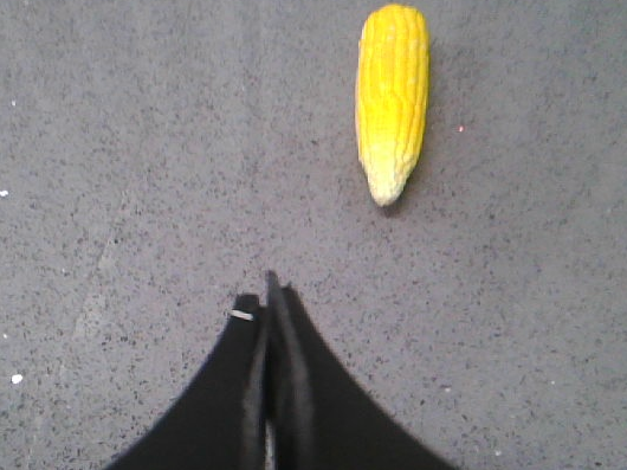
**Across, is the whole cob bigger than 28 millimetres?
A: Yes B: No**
A

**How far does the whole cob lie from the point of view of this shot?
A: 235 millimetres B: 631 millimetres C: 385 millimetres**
C

